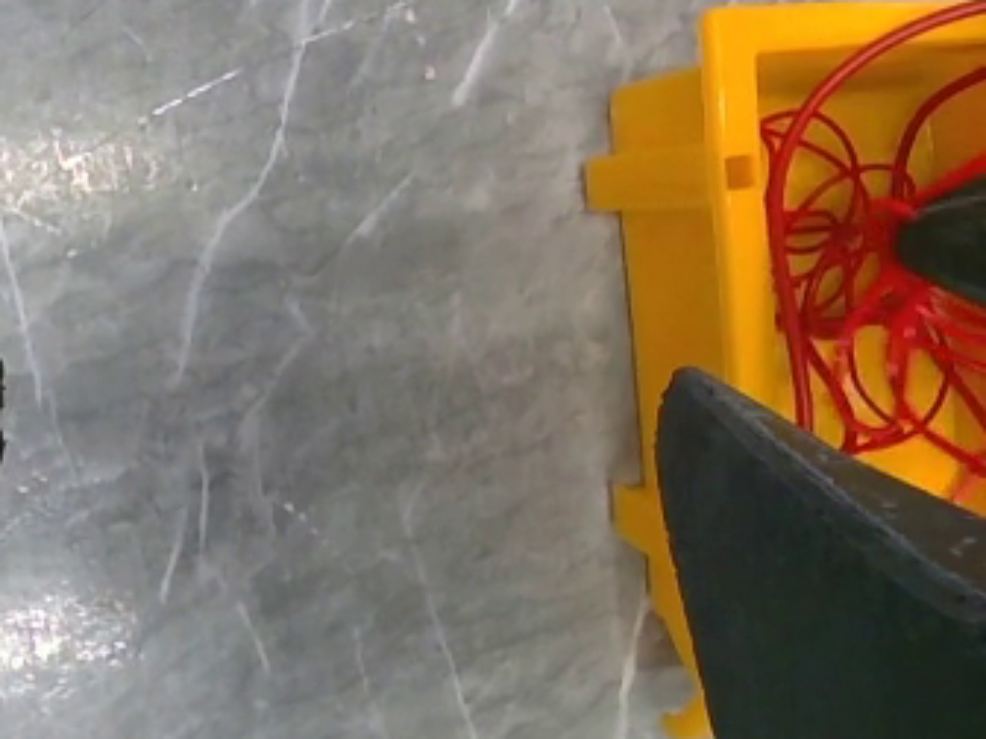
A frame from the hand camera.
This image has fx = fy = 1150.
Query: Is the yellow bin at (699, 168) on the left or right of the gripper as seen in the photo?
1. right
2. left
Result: 1
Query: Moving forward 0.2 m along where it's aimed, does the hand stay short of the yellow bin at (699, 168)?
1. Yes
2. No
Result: 2
